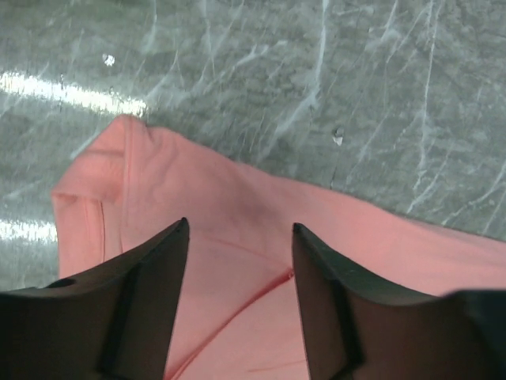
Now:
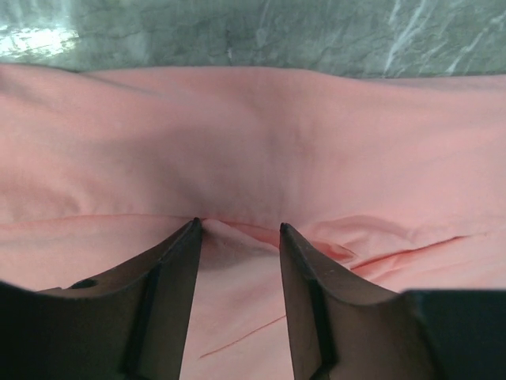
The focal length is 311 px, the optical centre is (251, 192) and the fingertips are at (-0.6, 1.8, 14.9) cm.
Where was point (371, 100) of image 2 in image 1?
[397, 227]
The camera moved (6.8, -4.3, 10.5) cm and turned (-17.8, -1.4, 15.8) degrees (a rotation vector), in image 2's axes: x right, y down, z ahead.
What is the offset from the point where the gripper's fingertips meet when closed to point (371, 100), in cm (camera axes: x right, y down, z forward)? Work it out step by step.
Match in image 1: (397, 227)
Lens distortion: small
Without the rotation = (397, 227) rotated by (17.8, 1.4, -15.8) degrees = (402, 86)
Shift in x = 402 − 371 = 31 px
Pixels from centre = 402 − 251 = 151 px
Depth = (focal length × move right − pixels from centre × move ahead) ÷ shift = (311 × 6.8 − 151 × 10.5) ÷ 31 = (2114.8 − 1585.5) ÷ 31 = 529.3 ÷ 31 = 17.1 cm
Right of the camera = (x − centre x) × depth ÷ focal length = (371 − 251) × 17.1 ÷ 311 = 6.6 cm
Down from the camera = (y − centre y) × depth ÷ focal length = (100 − 192) × 17.1 ÷ 311 = -5.1 cm
Offset = (right, down, depth) − fingertips = (6.6, -5.1, 17.1) − (-0.6, 1.8, 14.9) = (7.2, -6.9, 2.2) cm
Would closing now pinch that exact spot? no
